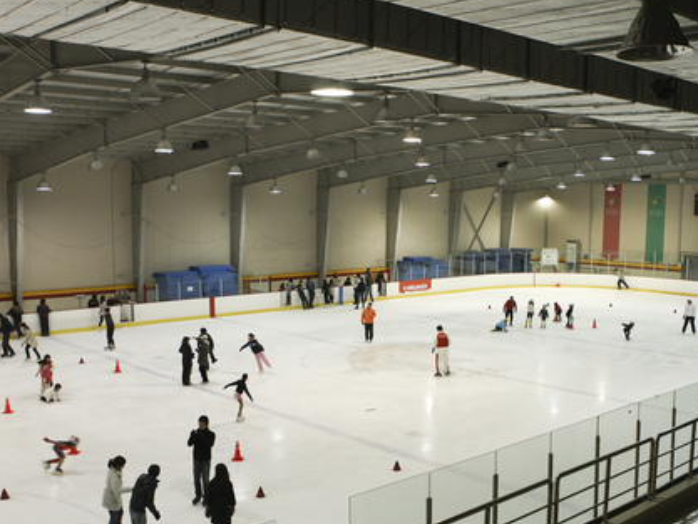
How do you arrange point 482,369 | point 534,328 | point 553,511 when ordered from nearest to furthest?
1. point 553,511
2. point 482,369
3. point 534,328

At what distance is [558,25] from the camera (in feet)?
23.3

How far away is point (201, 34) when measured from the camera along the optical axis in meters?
7.25

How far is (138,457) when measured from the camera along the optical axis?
13105 millimetres

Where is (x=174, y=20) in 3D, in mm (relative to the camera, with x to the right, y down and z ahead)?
(-1530, -2125, 6743)

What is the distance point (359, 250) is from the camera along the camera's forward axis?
45.1m

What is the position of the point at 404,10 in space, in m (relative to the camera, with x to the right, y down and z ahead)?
(0.62, -2.77, 8.29)

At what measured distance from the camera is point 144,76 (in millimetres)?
15203

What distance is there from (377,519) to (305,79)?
52.6 ft

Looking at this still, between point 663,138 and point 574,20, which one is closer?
point 574,20

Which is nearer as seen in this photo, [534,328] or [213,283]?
[534,328]

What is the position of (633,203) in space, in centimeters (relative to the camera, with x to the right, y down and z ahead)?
(2019, -414, 5119)

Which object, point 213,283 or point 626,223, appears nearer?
point 213,283

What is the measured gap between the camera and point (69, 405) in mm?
16718

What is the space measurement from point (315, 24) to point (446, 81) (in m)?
2.99

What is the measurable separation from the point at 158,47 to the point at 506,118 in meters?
21.1

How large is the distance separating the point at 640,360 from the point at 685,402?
13569 mm

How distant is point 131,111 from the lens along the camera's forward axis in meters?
25.6

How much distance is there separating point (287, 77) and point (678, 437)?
14.1 metres

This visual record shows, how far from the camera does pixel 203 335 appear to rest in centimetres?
1875

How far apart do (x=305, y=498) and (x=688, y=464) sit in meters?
5.48

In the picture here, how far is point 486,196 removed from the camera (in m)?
53.1

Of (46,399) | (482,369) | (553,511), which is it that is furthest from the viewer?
(482,369)
